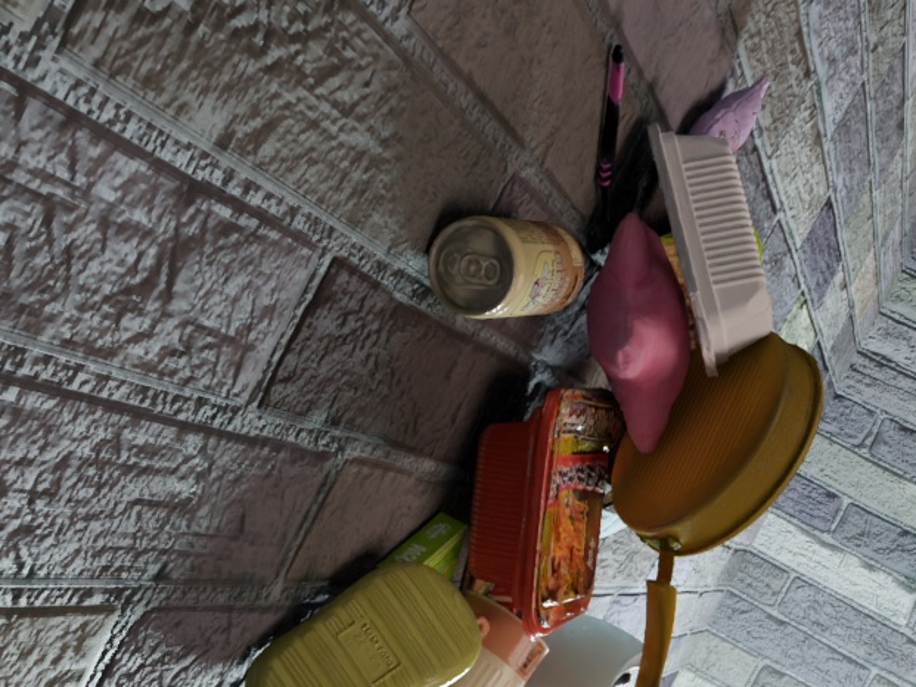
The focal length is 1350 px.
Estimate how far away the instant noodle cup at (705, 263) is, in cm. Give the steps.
Edge pixels: (652, 125), (713, 375)
Real span across the line of sight ~ 19.3 cm
Span in pixels = sqrt((713 - 652)**2 + (375 - 125)**2) = 257 px
Distance from the camera = focal length * real span / span in pixels = 1350 * 19.3 / 257 = 101.4 cm
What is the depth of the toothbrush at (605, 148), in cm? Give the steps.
Edge pixels: (620, 43), (593, 251)
Real span across the line of sight ~ 14.5 cm
Span in pixels = sqrt((620 - 593)**2 + (251 - 43)**2) = 210 px
Distance from the camera = focal length * real span / span in pixels = 1350 * 14.5 / 210 = 93.2 cm
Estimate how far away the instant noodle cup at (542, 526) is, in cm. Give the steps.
Edge pixels: (580, 387), (534, 636)
Real span across the line of sight ~ 19.5 cm
Span in pixels = sqrt((580 - 534)**2 + (636 - 387)**2) = 253 px
Distance from the camera = focal length * real span / span in pixels = 1350 * 19.5 / 253 = 104.1 cm
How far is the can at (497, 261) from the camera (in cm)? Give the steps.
Edge pixels: (428, 267), (586, 267)
Real span across the line of sight ~ 9.5 cm
Span in pixels = 586 - 428 = 158 px
Distance from the camera = focal length * real span / span in pixels = 1350 * 9.5 / 158 = 81.2 cm
